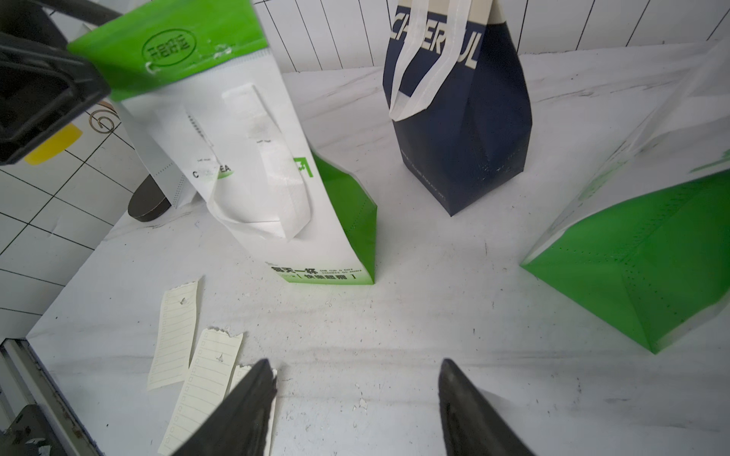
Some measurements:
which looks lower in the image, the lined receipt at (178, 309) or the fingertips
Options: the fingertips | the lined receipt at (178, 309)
the fingertips

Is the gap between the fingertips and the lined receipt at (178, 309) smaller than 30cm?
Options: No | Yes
No

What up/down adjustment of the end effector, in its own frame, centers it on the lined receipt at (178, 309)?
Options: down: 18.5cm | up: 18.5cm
down: 18.5cm

